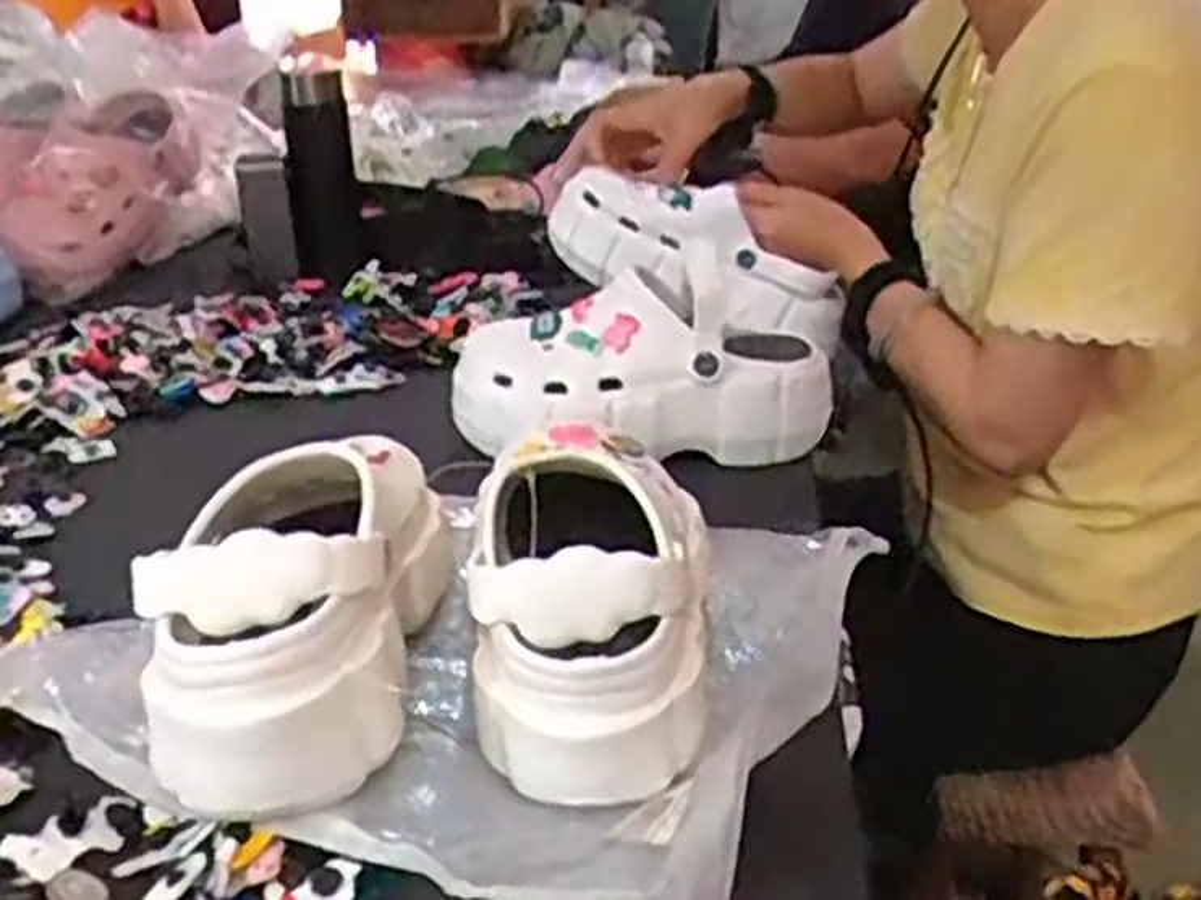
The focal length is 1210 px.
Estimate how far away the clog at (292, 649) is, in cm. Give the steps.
Endpoints: (300, 444), (300, 811)
Actual size: about 16.8 cm
Apparent size = 811 - 444 = 367 px
Depth = focal length * actual size / apparent size = 1210 * 16.8 / 367 = 55.4 cm
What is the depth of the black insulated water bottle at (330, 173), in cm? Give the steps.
Endpoints: (298, 57), (330, 285)
Actual size: about 23.3 cm
Apparent size = sqrt((330 - 298)^2 + (285 - 57)^2) = 230 px
Depth = focal length * actual size / apparent size = 1210 * 23.3 / 230 = 122.6 cm
